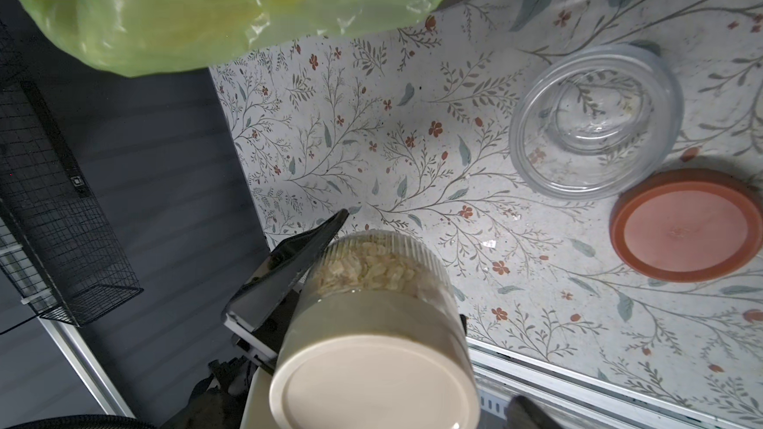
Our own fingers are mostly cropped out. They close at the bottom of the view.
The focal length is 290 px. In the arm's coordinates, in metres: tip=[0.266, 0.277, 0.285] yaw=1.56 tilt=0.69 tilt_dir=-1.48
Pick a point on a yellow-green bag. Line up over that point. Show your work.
Yellow-green bag: at (168, 38)
Where the gripper would land: (388, 387)
Error right in the image ~ -0.088 m
Error up in the image ~ 0.098 m
Image right, in the arm's axes = (cos(yaw), sin(yaw)) = (cos(1.56), sin(1.56)) = (0.011, 1.000)
Image up, in the arm's axes = (-sin(yaw), cos(yaw)) = (-1.000, 0.011)
Move = error right * image right + error up * image up = -0.088 * (0.011, 1.000) + 0.098 * (-1.000, 0.011) = (-0.099, -0.087) m
New position = tip + move = (0.266, 0.277) + (-0.099, -0.087) = (0.167, 0.190) m
Distance to move = sqrt((-0.099)**2 + (-0.087)**2) = 0.132 m
Lined up before the move (within 0.02 m)? 0.132 >= 0.02, so no
